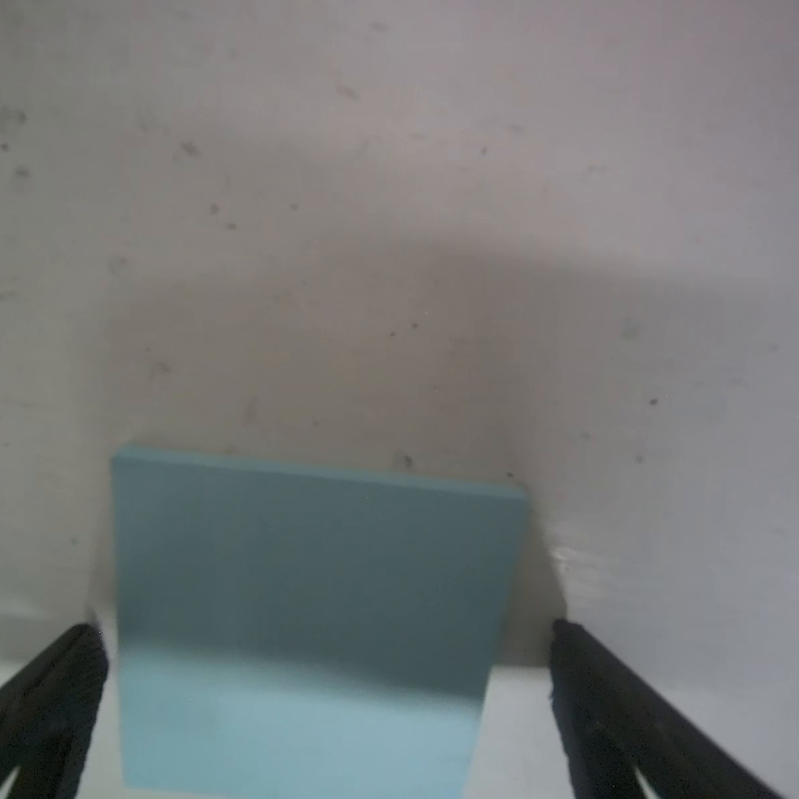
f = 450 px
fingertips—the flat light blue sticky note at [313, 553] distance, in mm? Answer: ~26 millimetres
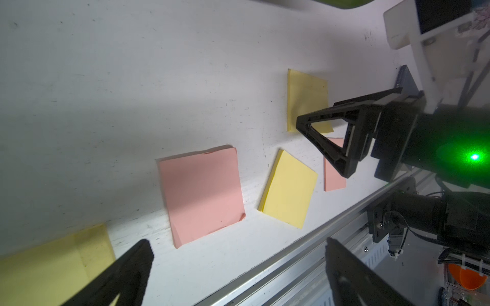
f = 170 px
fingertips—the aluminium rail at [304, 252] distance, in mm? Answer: ~197 millimetres
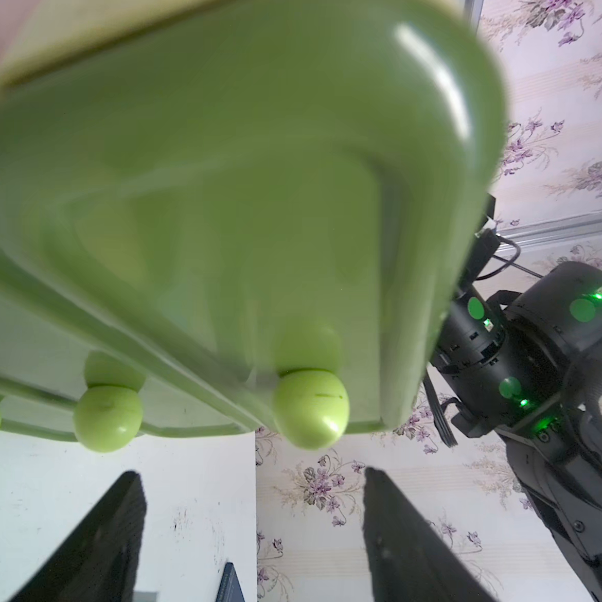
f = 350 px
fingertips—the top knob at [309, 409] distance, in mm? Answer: ~23 millimetres
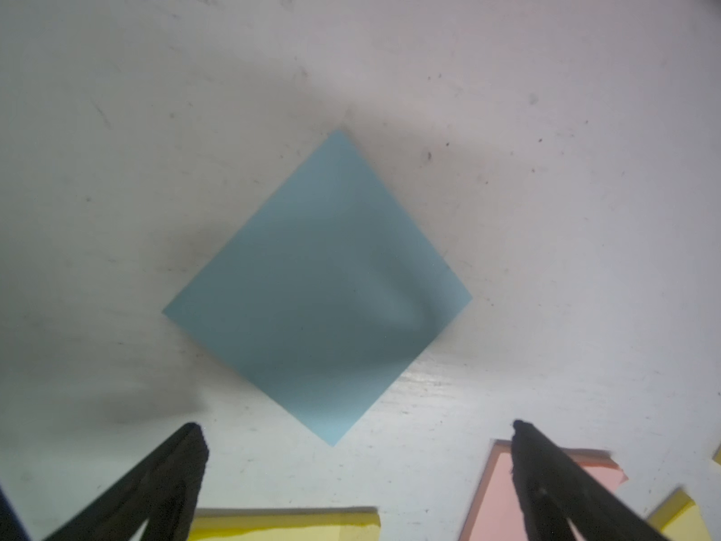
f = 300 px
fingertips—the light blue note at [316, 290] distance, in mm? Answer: ~48 millimetres
